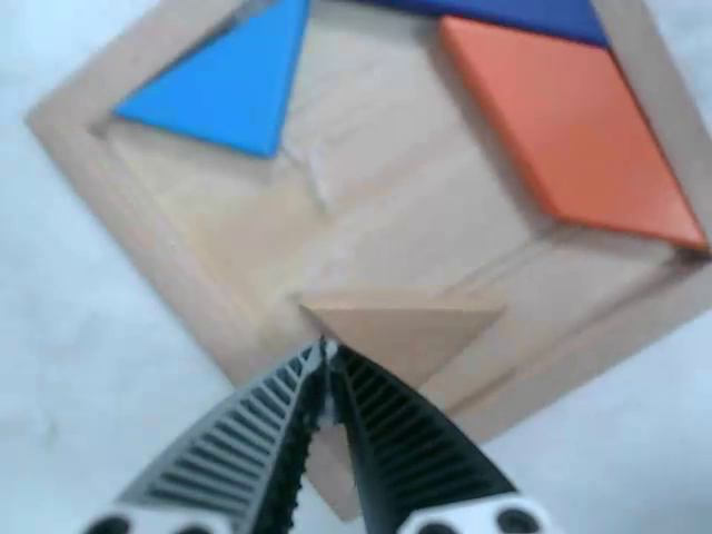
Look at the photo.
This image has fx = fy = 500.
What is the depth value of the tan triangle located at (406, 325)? 12.2 centimeters
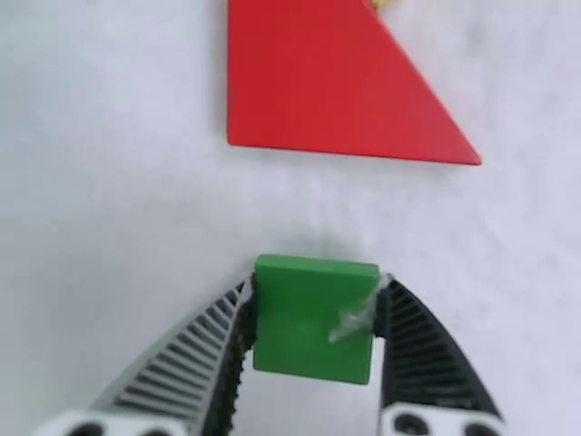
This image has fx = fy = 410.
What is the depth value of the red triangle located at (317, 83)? 10.0 centimeters
